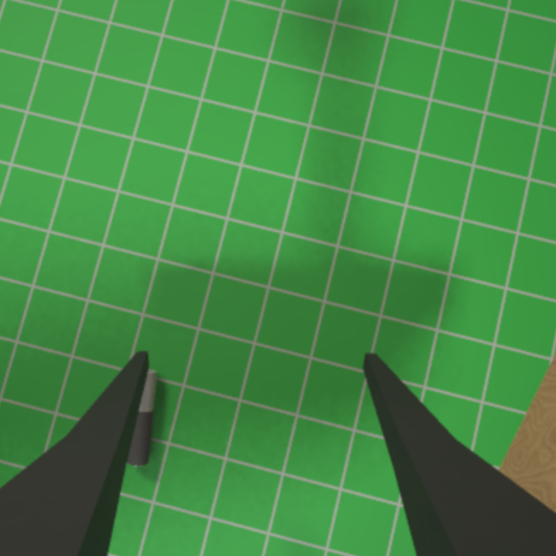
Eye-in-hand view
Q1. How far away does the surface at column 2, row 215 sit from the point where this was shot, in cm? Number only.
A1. 22.6

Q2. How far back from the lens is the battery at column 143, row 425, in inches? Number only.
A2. 8.4

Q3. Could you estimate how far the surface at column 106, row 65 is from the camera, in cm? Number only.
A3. 23.7

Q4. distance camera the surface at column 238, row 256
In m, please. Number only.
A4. 0.234

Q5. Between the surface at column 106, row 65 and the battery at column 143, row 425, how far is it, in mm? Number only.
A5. 186

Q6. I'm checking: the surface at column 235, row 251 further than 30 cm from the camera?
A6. no

